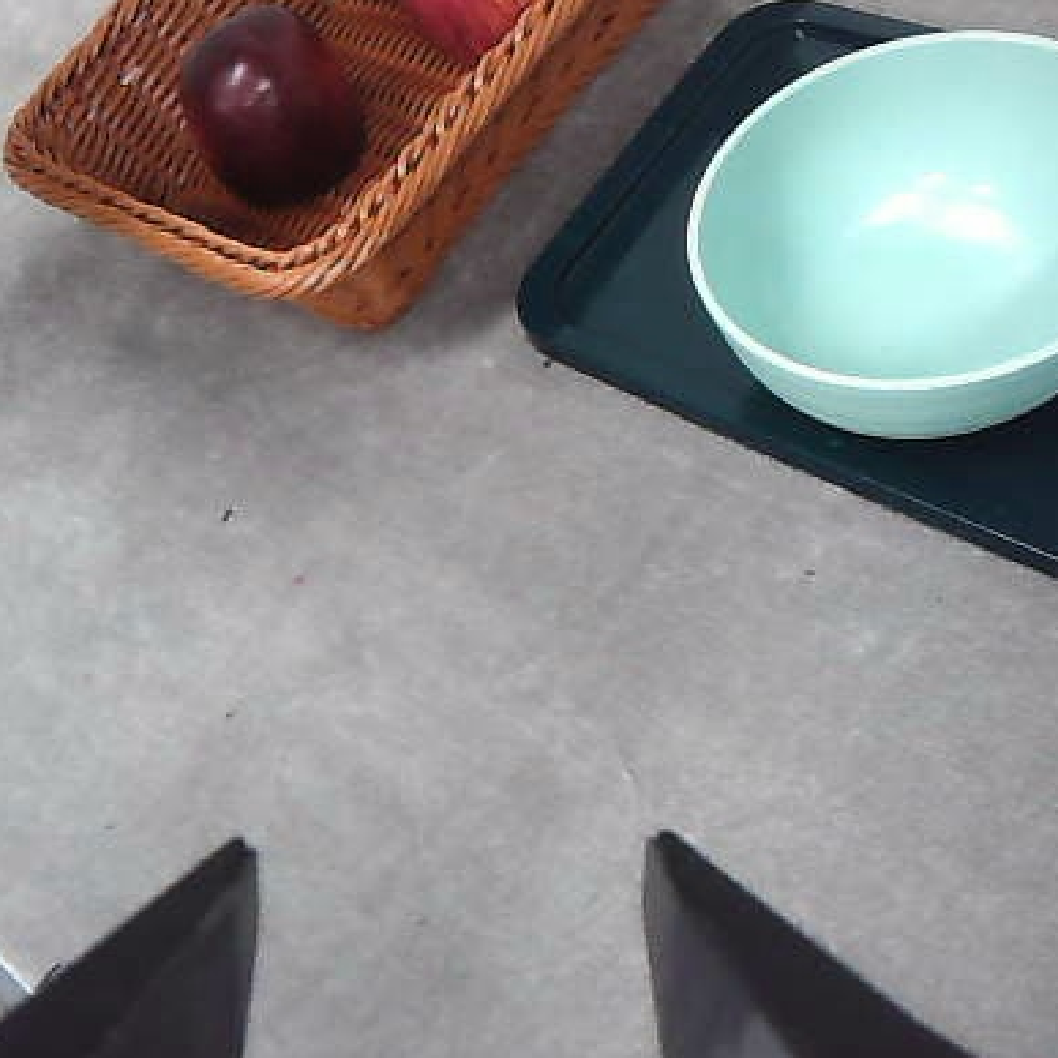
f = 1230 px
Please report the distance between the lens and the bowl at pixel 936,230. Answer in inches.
Around 14.6 in.
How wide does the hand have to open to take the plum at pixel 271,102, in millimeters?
roughly 60 mm
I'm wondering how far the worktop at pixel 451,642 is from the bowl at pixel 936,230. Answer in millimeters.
approx 192 mm
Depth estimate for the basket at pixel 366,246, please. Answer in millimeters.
It's 379 mm away.
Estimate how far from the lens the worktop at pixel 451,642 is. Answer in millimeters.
372 mm, roughly.
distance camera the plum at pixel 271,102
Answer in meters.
About 0.441 m from the camera.
